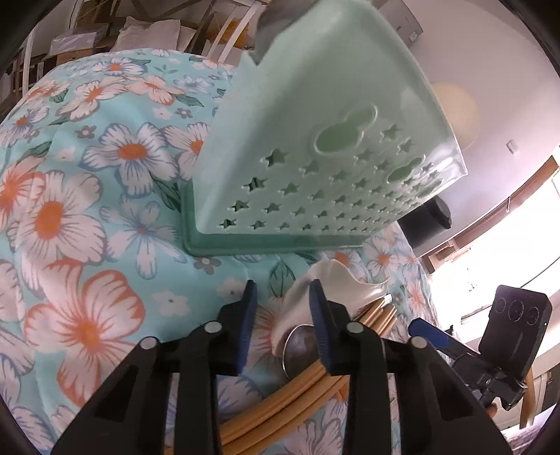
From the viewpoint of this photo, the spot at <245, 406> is 8.4 cm away.
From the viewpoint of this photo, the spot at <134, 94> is 12.6 cm away.
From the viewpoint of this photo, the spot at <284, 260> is 15.2 cm away.
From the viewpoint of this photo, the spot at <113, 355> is 6.2 cm away.
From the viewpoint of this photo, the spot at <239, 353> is 6.8 cm away.
